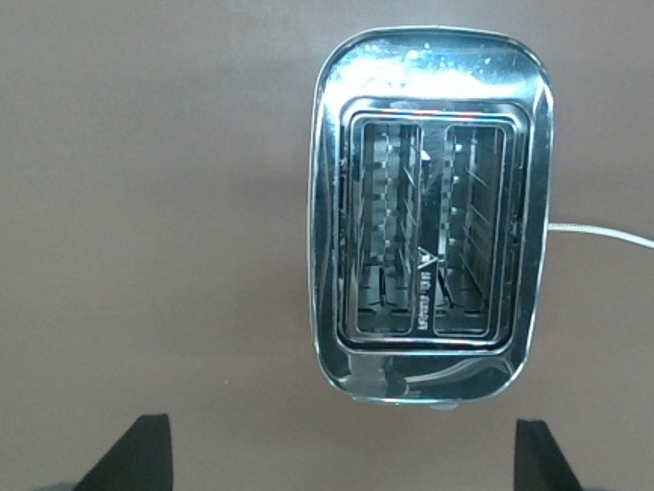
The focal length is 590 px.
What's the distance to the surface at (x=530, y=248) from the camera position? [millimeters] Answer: Its depth is about 373 mm.
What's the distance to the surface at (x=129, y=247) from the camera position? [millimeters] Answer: Its depth is about 581 mm.
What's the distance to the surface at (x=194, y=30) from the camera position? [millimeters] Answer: Its depth is about 526 mm.
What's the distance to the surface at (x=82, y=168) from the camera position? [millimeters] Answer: Its depth is about 564 mm.
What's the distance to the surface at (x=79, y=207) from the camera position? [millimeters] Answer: Its depth is about 574 mm.
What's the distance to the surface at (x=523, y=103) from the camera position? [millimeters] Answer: Its depth is about 345 mm.
